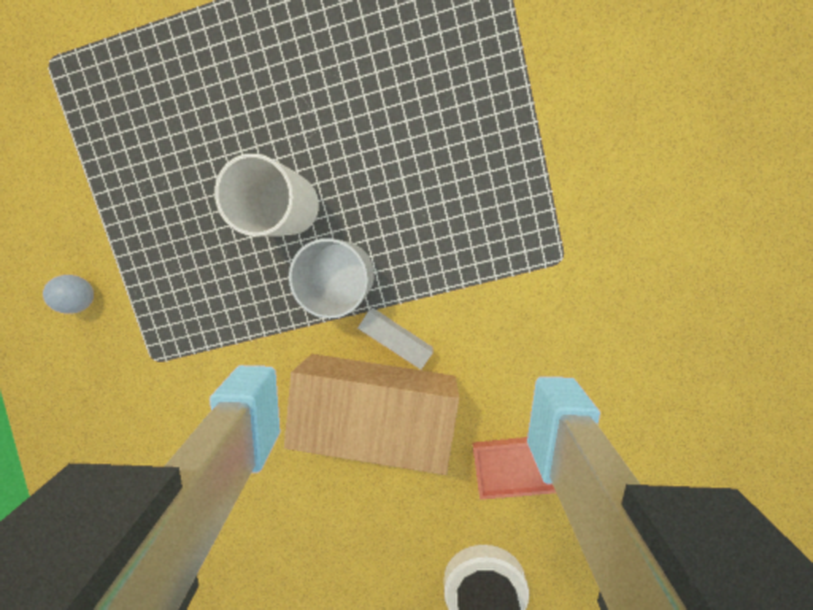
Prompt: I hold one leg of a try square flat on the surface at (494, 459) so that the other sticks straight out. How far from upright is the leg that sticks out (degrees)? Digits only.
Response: 0

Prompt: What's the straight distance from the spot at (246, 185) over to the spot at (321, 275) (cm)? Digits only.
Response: 11

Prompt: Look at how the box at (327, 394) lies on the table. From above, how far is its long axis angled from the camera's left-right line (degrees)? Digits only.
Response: 8

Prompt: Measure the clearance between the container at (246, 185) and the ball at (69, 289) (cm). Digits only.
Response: 19

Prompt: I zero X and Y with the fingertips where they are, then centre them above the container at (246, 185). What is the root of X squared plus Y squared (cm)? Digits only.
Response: 16

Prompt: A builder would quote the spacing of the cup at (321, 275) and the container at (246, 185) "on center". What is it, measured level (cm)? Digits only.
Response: 9

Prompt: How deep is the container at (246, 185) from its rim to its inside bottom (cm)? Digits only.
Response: 8

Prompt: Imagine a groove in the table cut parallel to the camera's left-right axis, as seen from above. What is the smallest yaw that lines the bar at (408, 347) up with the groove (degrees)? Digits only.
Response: 33

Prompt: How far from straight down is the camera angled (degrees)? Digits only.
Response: 10

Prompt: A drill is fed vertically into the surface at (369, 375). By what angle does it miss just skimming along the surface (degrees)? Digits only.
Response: 0

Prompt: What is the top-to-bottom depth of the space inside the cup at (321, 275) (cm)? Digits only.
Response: 5

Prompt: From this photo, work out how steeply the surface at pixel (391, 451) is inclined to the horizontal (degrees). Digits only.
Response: 0

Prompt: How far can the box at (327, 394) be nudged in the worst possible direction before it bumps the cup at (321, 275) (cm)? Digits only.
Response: 5

